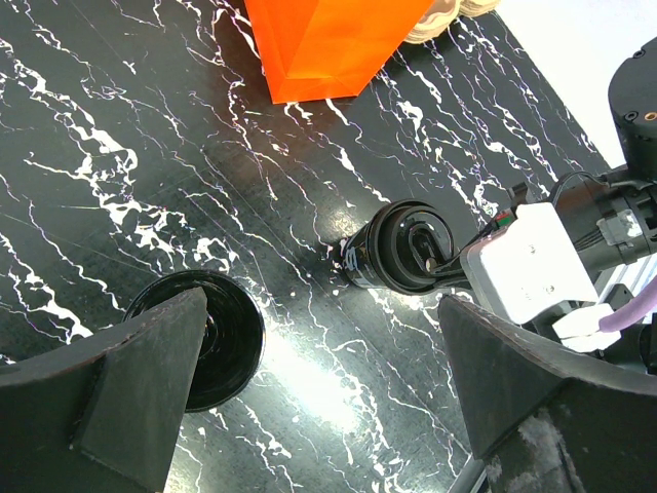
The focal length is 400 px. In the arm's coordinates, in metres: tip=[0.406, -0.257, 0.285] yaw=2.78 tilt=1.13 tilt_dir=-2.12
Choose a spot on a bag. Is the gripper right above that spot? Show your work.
Bag: at (322, 48)
Going straight down, the gripper lands at: (254, 319)
Error right in the picture ~ 0.055 m
Error up in the picture ~ 0.250 m
Picture right, in the arm's axes = (cos(yaw), sin(yaw)) = (cos(2.78), sin(2.78)) = (-0.935, 0.354)
Picture up, in the arm's axes = (-sin(yaw), cos(yaw)) = (-0.354, -0.935)
Move = error right * picture right + error up * picture up = 0.055 * (-0.935, 0.354) + 0.250 * (-0.354, -0.935) = (-0.140, -0.214) m
Goal = tip + move = (0.406, -0.257) + (-0.140, -0.214) = (0.266, -0.471) m
Length of the move = sqrt((-0.140)**2 + (-0.214)**2) = 0.256 m
Lined up (within 0.02 m)? 0.256 >= 0.02, so no
